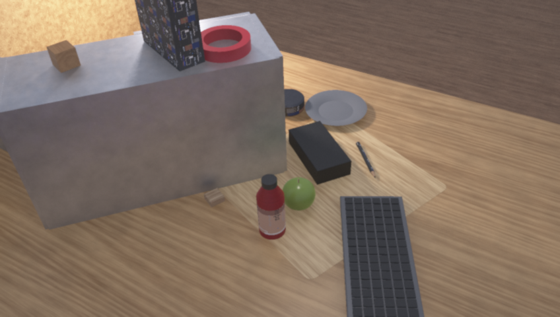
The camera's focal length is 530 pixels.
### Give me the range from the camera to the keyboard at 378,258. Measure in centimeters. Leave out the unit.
98.8

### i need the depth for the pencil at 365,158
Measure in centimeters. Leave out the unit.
121.0

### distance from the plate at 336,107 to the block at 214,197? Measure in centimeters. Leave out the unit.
43.8

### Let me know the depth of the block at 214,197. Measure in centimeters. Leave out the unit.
112.1

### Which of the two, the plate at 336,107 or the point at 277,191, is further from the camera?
plate at 336,107

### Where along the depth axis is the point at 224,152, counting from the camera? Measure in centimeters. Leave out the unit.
110.9

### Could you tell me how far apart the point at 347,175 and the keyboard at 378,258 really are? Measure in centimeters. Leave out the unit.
24.8

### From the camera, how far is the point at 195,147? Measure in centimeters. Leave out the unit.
107.7

